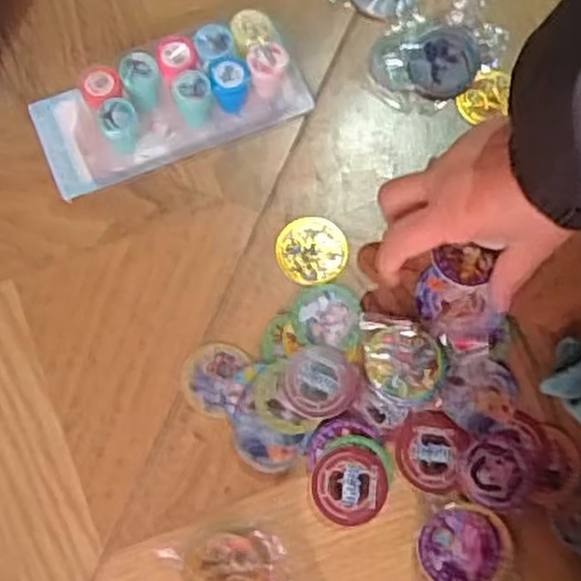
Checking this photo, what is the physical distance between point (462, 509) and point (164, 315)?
0.213 metres

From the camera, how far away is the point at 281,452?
0.457 metres

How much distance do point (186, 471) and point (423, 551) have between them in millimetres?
144

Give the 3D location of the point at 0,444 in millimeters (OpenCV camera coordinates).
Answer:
(-173, 92, 460)

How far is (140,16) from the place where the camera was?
556 mm

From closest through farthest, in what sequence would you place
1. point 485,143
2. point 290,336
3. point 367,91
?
point 485,143 → point 290,336 → point 367,91

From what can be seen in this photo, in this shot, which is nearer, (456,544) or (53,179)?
(456,544)

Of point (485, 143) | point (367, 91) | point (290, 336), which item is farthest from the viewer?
point (367, 91)

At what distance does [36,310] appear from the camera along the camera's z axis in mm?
484

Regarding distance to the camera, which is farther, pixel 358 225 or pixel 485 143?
pixel 358 225

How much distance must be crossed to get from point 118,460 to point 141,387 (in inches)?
1.79

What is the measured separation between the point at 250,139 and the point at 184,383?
0.173m

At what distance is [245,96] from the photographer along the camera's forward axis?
528 mm

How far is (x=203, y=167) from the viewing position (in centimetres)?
52.5

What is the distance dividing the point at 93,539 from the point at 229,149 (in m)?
0.264

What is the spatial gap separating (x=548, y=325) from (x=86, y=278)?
11.58 inches

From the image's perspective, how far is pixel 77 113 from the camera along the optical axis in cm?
53.3

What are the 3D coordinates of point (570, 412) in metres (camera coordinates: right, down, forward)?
(0.168, 0.074, 0.481)

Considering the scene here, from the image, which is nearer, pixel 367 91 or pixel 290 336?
pixel 290 336

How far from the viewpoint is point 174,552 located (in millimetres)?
441

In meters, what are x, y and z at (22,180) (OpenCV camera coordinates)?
(-0.177, -0.073, 0.512)

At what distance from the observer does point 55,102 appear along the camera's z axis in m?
0.532

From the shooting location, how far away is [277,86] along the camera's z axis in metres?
0.528
